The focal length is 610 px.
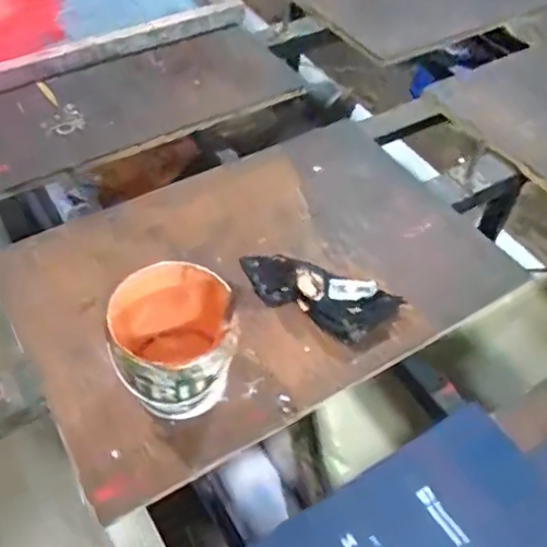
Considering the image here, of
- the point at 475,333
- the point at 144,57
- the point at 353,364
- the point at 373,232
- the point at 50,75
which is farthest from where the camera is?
the point at 475,333

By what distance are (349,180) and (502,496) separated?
47.6cm

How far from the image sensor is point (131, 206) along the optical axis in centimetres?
86.2

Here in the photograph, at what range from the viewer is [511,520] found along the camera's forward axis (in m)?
0.60

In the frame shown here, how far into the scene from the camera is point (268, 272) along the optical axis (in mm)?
772

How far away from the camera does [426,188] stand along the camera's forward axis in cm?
92.7

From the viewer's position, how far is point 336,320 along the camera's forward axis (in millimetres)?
752

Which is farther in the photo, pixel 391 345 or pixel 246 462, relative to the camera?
pixel 246 462

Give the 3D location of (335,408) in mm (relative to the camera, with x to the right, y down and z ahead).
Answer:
(125, 274, 1249)

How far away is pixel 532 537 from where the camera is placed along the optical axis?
591 mm

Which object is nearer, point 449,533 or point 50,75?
point 449,533

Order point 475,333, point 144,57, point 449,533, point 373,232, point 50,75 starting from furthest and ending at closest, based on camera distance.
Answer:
1. point 475,333
2. point 144,57
3. point 50,75
4. point 373,232
5. point 449,533

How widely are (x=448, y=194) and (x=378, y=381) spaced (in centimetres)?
44.8

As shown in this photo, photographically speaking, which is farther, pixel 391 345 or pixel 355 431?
pixel 355 431

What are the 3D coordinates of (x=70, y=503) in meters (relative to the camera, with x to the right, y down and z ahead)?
(-0.453, 0.513, 1.358)

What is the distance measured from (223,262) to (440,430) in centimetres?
34.2

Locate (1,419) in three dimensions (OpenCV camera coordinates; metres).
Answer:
(-0.304, 0.163, 0.675)

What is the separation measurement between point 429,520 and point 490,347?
1.05m

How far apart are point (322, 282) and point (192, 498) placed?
739mm

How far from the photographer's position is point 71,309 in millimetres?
775

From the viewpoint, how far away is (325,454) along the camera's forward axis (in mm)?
1257

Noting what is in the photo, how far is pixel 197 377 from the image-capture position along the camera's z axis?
1.931 feet

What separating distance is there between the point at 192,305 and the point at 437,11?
136.4cm
